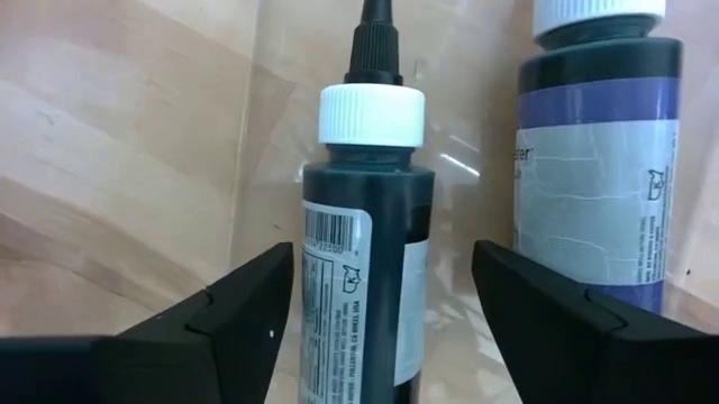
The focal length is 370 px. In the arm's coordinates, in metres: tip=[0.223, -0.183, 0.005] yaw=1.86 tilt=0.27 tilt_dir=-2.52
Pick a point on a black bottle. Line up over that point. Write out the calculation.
Black bottle: pixel (365, 258)
Going straight down, the gripper lands at: (392, 262)
Gap right in the image ≈ -0.007 m
Gap up in the image ≈ 0.008 m
Image right, in the arm's axes = (cos(yaw), sin(yaw)) = (cos(1.86), sin(1.86)) = (-0.285, 0.958)
Image up, in the arm's axes = (-sin(yaw), cos(yaw)) = (-0.958, -0.285)
Move = gap right × image right + gap up × image up = -0.007 × (-0.285, 0.958) + 0.008 × (-0.958, -0.285) = (-0.006, -0.009) m
Goal = tip + move = (0.223, -0.183) + (-0.006, -0.009) = (0.217, -0.192) m
Distance to move = √((-0.006)² + (-0.009)²) = 0.011 m
Lined up already (within 0.02 m)? 0.011 < 0.02, so yes
